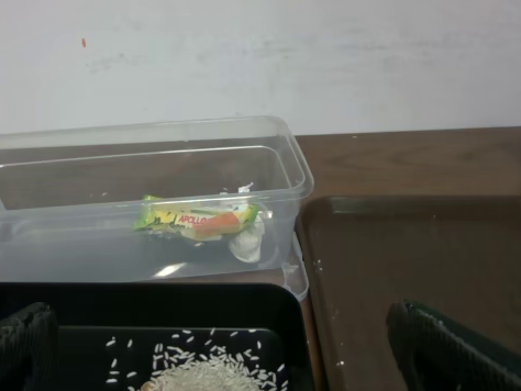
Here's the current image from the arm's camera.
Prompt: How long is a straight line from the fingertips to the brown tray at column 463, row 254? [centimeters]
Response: About 34 centimetres straight-line.

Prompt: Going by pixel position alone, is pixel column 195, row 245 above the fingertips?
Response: Yes.

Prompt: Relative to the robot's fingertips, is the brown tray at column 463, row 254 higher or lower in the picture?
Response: The brown tray at column 463, row 254 is higher in the picture.

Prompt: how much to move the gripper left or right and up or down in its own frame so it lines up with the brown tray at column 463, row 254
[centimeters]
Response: The gripper should go 24 centimetres right and 13 centimetres down.

